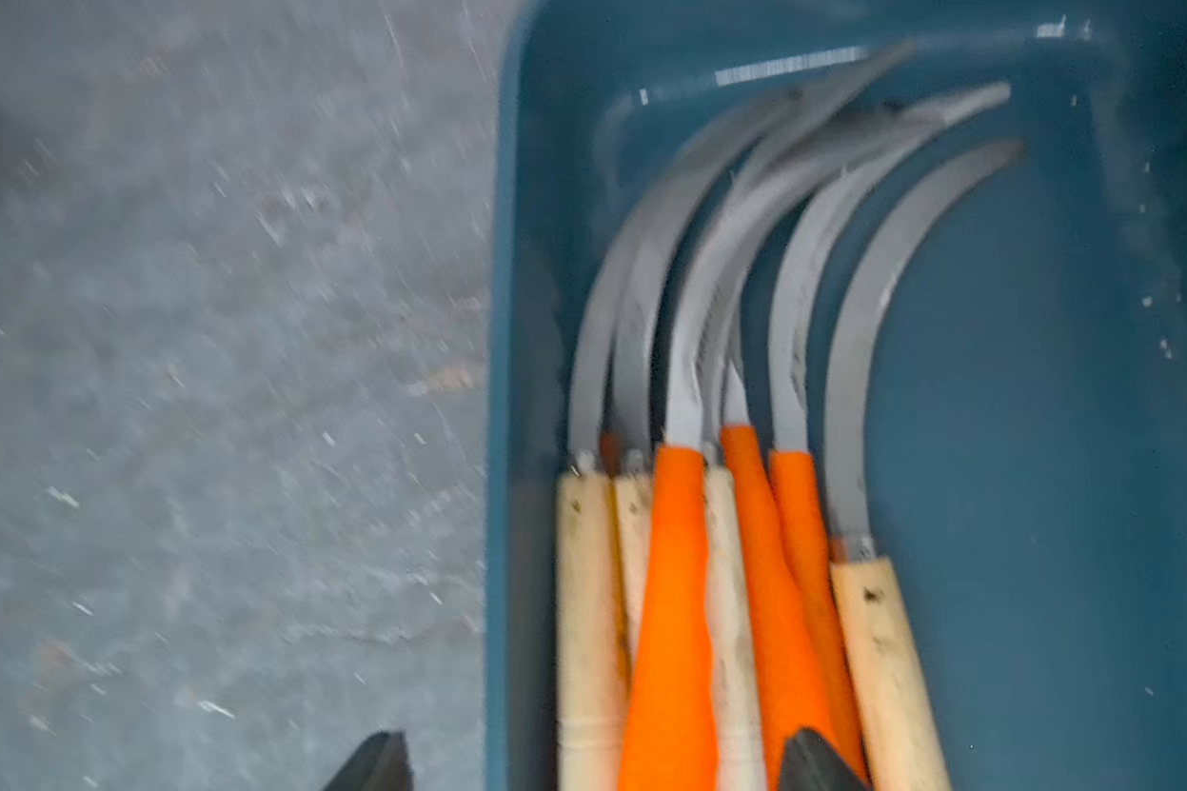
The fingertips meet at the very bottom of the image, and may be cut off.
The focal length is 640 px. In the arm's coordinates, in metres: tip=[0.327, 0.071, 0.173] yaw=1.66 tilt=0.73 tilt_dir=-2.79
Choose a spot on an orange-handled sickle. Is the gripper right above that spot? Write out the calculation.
Orange-handled sickle: at (672, 622)
Where the gripper would land: (672, 673)
Offset right in the image ~ -0.001 m
Offset up in the image ~ 0.012 m
Image right, in the arm's axes = (cos(yaw), sin(yaw)) = (cos(1.66), sin(1.66)) = (-0.089, 0.996)
Image up, in the arm's axes = (-sin(yaw), cos(yaw)) = (-0.996, -0.089)
Move = offset right * image right + offset up * image up = -0.001 * (-0.089, 0.996) + 0.012 * (-0.996, -0.089) = (-0.012, -0.002) m
New position = tip + move = (0.327, 0.071) + (-0.012, -0.002) = (0.315, 0.069) m
Length of the move = sqrt((-0.012)**2 + (-0.002)**2) = 0.012 m
Lined up (within 0.02 m)? 0.012 < 0.02, so yes
